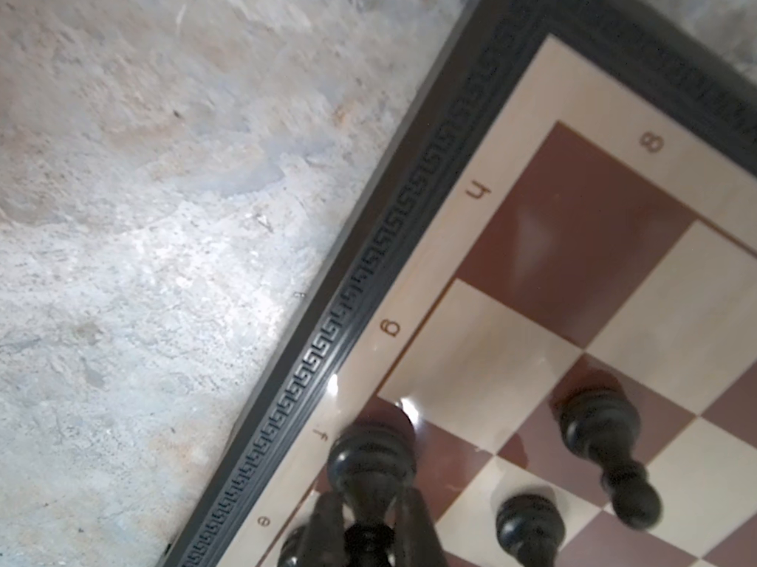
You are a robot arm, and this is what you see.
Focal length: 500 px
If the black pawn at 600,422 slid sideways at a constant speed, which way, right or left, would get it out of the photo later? left
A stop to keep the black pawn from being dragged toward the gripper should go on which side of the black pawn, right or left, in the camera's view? left
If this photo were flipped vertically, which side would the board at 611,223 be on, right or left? right
